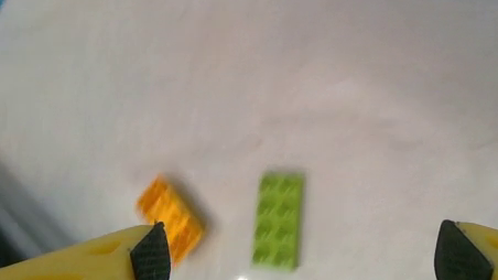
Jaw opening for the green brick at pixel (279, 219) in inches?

about 1.3 inches

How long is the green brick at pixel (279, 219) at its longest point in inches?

about 2.6 inches

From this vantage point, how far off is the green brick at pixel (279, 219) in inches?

about 11.8 inches

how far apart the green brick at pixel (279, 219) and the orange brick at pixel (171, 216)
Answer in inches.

about 3.4 inches

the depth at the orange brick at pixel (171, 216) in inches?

about 12.7 inches

